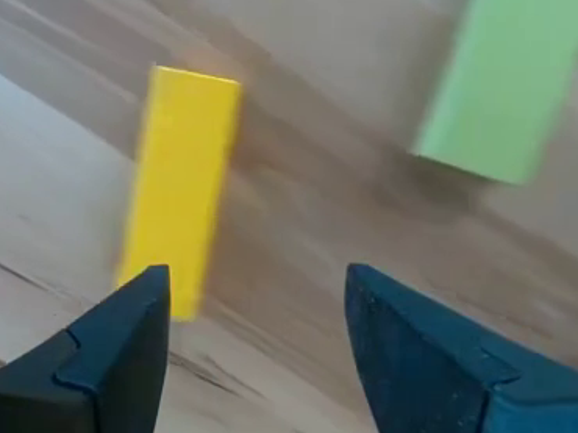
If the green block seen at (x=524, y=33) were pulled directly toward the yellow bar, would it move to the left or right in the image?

left

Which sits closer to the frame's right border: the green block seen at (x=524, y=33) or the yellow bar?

the green block

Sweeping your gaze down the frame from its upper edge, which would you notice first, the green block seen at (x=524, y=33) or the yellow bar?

the green block

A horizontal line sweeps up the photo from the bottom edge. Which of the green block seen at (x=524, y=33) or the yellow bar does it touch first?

the yellow bar

